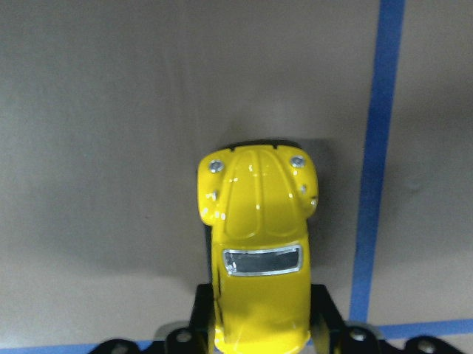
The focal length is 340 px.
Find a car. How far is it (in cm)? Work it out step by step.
Location: (257, 243)
Edges: (211, 248), (310, 248)
Size in pixels = 310 - 211 = 99 px
Real size ≈ 3.9 cm
Distance from the camera = focal length · real size / size in pixels = 340 · 3.9 / 99 = 13.4 cm
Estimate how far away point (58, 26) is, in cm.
12.7
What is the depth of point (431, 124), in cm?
14.9
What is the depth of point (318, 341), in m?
0.137
